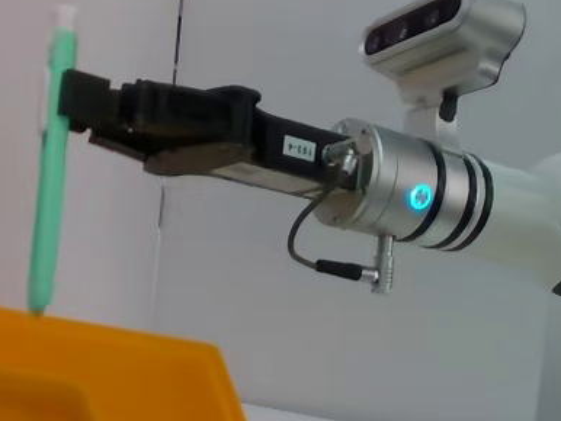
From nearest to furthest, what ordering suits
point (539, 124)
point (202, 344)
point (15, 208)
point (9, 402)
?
point (9, 402)
point (202, 344)
point (15, 208)
point (539, 124)

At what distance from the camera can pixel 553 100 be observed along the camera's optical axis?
0.815 m

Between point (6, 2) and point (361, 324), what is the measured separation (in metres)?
0.430

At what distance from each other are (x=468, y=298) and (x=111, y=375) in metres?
0.392

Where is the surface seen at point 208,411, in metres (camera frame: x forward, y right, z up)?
(0.543, -0.044, -0.124)

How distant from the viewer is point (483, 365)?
83.0 centimetres

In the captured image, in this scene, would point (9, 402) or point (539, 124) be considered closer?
point (9, 402)

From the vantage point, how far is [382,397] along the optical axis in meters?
0.860

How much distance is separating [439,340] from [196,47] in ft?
1.265

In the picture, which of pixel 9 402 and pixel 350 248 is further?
pixel 350 248

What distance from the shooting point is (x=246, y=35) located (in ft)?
2.971

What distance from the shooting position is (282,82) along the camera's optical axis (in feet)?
2.930

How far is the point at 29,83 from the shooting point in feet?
2.352

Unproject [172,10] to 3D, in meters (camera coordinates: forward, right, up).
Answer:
(0.909, -0.108, 0.201)

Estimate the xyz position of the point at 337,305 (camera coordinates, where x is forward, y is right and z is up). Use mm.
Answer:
(875, 57, -95)

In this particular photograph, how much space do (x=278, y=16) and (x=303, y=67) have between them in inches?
2.27

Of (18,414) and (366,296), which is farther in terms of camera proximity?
(366,296)

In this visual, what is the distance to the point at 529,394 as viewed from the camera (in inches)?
32.11

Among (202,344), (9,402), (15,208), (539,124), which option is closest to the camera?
(9,402)

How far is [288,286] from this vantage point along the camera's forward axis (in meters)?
0.892

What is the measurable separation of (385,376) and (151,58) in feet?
1.271

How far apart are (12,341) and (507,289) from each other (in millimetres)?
452

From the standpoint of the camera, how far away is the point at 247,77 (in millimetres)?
905
